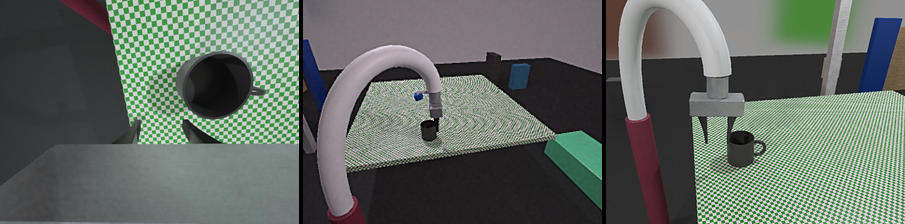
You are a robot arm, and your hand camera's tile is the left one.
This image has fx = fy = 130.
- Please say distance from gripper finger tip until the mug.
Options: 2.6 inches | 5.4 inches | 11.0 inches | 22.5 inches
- 5.4 inches
